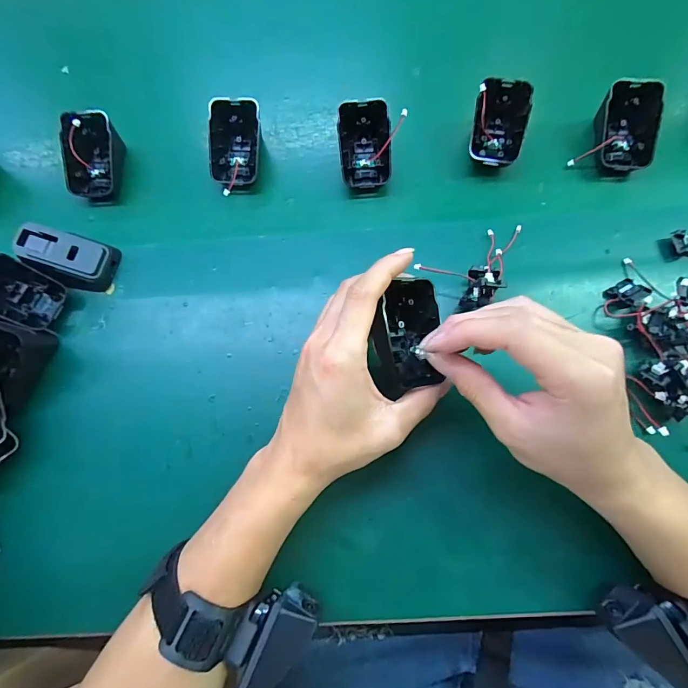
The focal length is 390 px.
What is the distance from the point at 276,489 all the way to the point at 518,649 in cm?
28.9

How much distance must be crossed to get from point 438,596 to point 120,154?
1.507ft

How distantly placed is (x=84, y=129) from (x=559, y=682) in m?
0.632

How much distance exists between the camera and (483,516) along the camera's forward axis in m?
0.280

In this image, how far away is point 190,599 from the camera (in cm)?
22.3

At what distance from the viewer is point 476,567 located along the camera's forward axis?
11.04 inches

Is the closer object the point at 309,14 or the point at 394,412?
the point at 394,412

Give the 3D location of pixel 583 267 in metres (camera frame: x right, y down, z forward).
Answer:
(0.198, -0.063, 0.324)

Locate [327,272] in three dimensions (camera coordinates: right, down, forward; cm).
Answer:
(-1.4, -6.0, 33.4)

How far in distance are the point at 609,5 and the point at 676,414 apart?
982mm

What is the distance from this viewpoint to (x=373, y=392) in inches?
9.18

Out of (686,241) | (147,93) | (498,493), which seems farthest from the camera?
(147,93)

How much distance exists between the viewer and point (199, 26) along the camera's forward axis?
76.0cm

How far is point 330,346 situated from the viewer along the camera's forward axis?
0.730 feet

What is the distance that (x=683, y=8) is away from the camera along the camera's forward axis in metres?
0.742

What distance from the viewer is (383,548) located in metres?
0.279

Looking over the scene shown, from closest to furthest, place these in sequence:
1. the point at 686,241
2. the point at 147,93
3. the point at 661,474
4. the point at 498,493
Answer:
the point at 661,474 → the point at 498,493 → the point at 686,241 → the point at 147,93

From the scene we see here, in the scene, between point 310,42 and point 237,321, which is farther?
point 310,42

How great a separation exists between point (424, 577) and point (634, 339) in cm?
23.9

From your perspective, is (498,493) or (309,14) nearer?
(498,493)

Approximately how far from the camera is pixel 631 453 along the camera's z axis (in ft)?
0.673

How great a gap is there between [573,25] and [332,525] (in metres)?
1.151

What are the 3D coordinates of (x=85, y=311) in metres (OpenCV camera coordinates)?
(-0.216, -0.027, 0.329)
